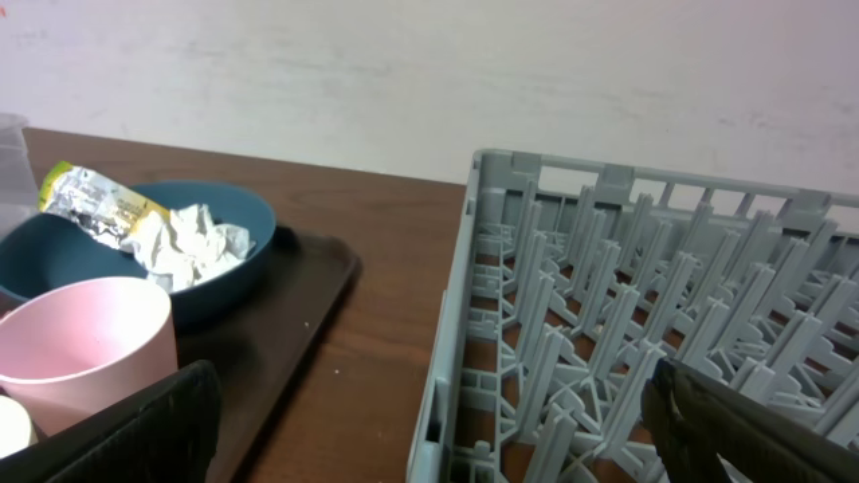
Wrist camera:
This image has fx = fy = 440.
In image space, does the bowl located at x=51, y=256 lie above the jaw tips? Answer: yes
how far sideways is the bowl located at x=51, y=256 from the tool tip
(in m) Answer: left: 0.311 m
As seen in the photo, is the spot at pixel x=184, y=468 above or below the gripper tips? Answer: below
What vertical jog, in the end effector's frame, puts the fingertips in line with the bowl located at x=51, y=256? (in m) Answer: down: 0.090 m
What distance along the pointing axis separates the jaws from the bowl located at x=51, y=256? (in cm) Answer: 24.4 cm
